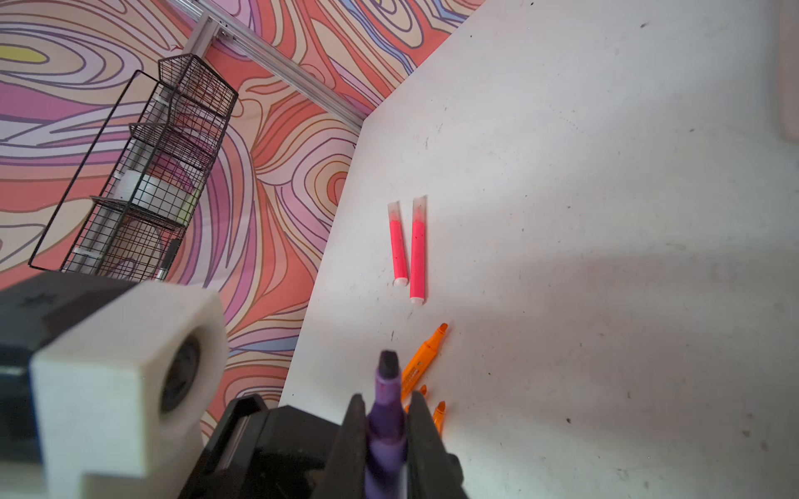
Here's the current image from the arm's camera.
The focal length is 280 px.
Sideways, where's the purple pen at column 386, row 415 compared to the fingertips?

Something like 0.2 cm right.

